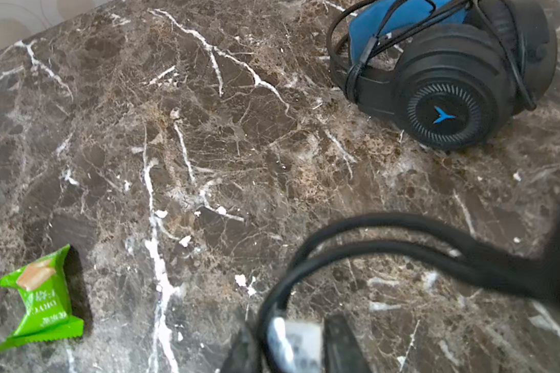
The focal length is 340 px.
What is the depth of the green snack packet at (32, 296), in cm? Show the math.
Real size ≈ 5.9 cm
Opposite edges: (27, 264), (40, 341)
Apparent size = √((40 − 27)² + (341 − 264)²) = 78 px
Depth = focal length × real size / apparent size = 340 × 5.9 / 78 = 25.7 cm
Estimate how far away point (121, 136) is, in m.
0.388
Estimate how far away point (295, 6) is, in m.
0.490
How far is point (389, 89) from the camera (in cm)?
30.4
